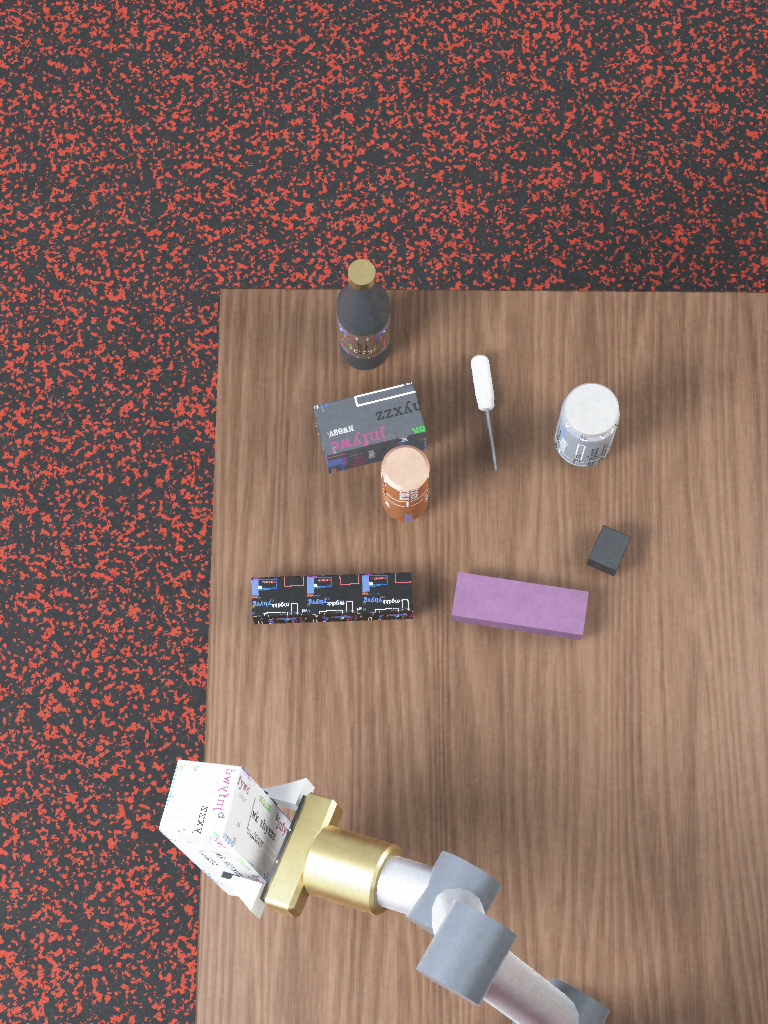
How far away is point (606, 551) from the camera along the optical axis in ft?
7.554

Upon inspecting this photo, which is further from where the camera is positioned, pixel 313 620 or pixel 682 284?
pixel 682 284

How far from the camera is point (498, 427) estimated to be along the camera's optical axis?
2376mm

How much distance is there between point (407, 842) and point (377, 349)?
0.564m

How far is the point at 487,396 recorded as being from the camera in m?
2.366

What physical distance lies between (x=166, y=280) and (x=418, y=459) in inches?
43.89

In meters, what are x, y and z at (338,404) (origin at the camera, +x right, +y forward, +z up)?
(-0.052, 2.308, 0.123)

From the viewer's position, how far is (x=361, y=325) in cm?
225.9

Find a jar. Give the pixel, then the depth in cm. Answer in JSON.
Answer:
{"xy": [587, 424], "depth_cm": 224.7}

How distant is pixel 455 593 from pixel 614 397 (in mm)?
284

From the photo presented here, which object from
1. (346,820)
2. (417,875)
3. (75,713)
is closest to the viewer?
(417,875)

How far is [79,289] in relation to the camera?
322.1cm

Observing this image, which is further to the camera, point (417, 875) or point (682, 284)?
point (682, 284)

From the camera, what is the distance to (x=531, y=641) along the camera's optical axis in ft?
7.568

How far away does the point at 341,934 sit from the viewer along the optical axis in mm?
2220

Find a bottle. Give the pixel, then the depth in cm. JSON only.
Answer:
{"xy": [363, 318], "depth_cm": 224.9}

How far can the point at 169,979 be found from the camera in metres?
2.932

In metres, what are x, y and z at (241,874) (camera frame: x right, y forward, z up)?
(-0.142, 2.021, -0.362)

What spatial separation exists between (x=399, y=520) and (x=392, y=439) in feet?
0.337
